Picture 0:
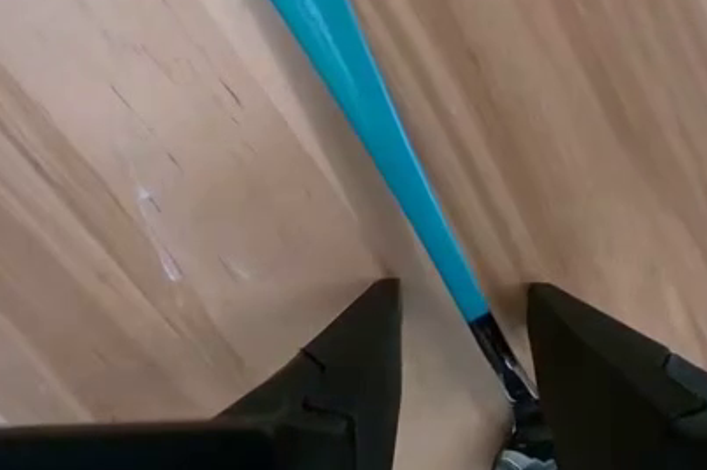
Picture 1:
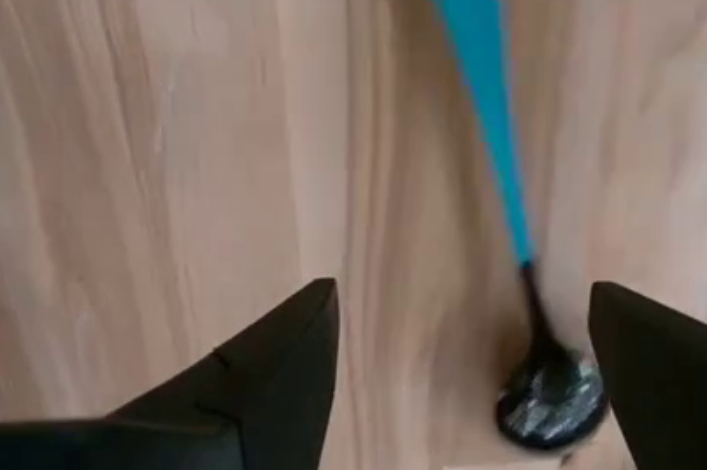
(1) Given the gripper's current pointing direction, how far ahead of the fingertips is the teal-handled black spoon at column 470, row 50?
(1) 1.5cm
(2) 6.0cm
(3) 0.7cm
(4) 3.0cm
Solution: (2) 6.0cm
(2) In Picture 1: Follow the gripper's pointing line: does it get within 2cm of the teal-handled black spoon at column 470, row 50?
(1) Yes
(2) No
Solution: (2) No
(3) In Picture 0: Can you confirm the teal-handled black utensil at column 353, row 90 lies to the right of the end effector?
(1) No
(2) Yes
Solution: (1) No
